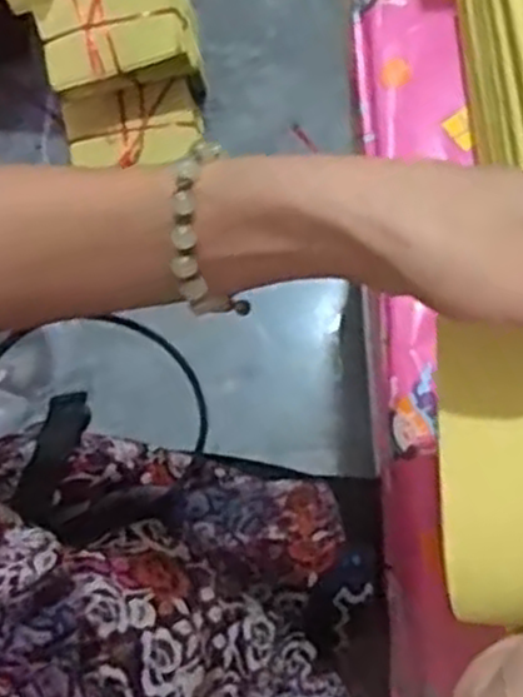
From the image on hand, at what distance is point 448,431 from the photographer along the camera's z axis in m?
0.309

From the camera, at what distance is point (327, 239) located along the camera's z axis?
280mm

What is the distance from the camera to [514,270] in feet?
0.844

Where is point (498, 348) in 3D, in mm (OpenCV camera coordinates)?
(77, 0, 298)

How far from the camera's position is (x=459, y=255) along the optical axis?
26.1 cm

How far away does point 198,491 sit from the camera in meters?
0.591

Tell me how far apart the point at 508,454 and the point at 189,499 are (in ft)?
1.026

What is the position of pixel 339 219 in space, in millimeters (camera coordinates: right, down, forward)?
(23, -38, 272)

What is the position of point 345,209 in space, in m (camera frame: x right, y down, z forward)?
(0.025, -0.041, 0.271)

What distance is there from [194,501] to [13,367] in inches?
28.58

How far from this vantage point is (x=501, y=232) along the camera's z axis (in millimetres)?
261

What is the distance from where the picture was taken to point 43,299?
0.342 metres

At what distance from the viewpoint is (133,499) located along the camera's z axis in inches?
21.81

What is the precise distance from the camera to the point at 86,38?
1.097 metres
